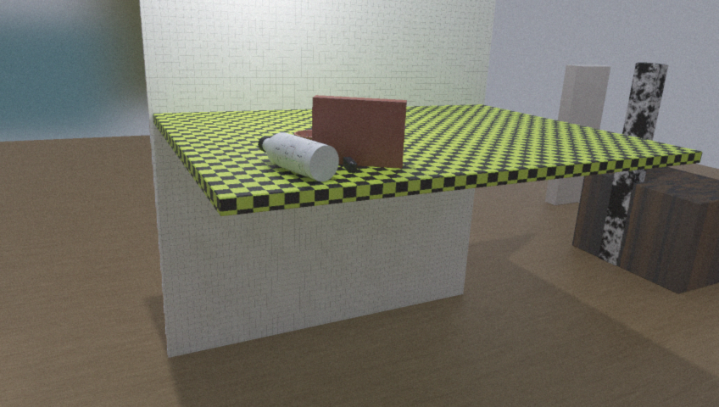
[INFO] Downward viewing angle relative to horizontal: 18°
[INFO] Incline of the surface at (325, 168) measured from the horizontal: 90°
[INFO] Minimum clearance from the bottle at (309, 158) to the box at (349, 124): 3 centimetres
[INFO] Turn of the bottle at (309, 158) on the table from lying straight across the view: 49°
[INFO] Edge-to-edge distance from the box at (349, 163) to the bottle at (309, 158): 4 centimetres
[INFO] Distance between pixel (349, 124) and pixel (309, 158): 16 centimetres
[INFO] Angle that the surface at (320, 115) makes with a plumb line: 0°
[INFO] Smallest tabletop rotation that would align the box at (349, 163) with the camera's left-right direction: 77°
